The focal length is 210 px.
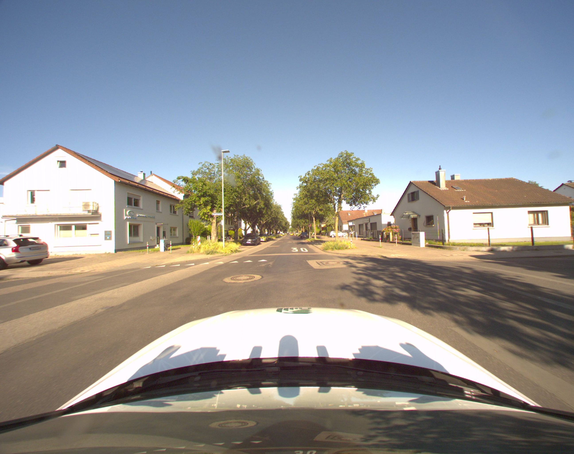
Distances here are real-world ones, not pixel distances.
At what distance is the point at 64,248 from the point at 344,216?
4752 cm

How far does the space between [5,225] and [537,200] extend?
141ft

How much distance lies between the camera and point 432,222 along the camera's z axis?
18.9 m

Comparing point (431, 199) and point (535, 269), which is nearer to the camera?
point (535, 269)

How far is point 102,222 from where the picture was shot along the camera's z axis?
17.9 metres

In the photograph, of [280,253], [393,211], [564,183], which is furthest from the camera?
[564,183]

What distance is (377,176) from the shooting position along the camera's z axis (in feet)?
58.3

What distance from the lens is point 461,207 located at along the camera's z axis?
17.4 metres

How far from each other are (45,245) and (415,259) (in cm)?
2109

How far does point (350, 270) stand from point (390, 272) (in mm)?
1335

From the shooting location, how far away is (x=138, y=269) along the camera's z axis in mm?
10556

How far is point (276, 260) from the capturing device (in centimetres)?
1150

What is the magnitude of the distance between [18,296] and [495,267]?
49.2ft

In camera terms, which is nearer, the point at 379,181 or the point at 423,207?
the point at 379,181

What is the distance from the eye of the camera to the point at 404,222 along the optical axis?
23.7m

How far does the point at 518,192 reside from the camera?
1870cm

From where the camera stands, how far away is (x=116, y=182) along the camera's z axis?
1839 cm

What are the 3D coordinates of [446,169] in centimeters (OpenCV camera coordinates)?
(1453, -521, 2010)

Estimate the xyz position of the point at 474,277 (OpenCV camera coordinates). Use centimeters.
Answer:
(530, 148, 621)

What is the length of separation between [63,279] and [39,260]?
318 inches

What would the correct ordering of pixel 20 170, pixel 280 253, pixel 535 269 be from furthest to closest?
pixel 20 170 → pixel 280 253 → pixel 535 269

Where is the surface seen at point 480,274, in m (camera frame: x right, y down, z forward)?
(5.84, 1.48, 6.61)

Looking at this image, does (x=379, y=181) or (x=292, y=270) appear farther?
(x=379, y=181)
